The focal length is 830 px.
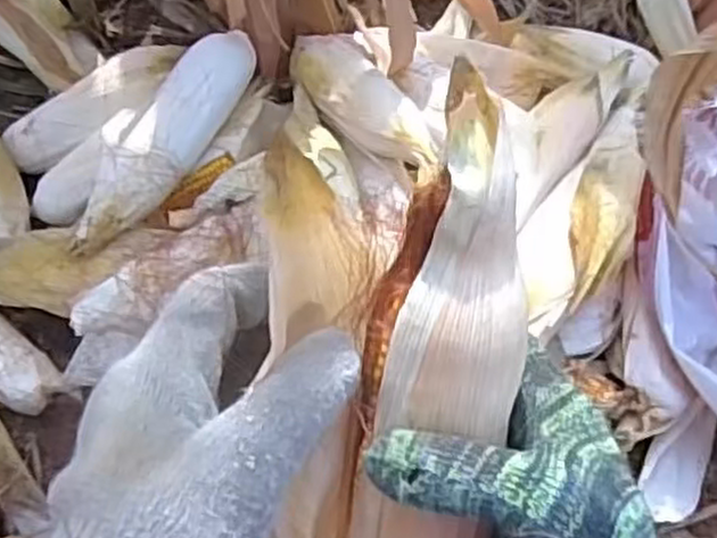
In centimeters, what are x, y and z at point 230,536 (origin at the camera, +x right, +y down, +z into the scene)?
(-3.7, 7.7, 24.6)

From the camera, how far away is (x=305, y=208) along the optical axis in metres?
0.272

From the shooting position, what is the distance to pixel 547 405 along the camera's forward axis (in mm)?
308

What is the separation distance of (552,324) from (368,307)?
44.9cm

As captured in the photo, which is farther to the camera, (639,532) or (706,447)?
(706,447)

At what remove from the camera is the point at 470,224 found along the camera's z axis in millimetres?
262

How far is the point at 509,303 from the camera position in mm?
276

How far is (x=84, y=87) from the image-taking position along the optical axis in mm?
820

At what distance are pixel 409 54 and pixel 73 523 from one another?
62.1cm

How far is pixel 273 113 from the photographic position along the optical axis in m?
0.805

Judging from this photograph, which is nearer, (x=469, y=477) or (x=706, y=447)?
(x=469, y=477)

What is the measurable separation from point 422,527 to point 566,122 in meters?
0.555

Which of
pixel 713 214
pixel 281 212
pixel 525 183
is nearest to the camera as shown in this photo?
pixel 281 212

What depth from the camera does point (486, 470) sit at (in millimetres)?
269

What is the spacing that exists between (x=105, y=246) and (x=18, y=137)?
217 millimetres

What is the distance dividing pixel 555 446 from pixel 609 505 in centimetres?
2.7

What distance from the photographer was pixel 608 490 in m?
0.280

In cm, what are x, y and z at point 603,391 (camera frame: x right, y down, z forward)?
(21.6, 10.7, 75.6)

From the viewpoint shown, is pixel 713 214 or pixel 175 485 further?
pixel 713 214

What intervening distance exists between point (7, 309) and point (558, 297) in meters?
0.498

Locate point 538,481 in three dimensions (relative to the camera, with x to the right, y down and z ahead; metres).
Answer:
(0.056, 0.065, 0.266)

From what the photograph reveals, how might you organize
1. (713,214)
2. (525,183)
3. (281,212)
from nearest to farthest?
(281,212)
(713,214)
(525,183)

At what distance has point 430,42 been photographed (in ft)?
2.844
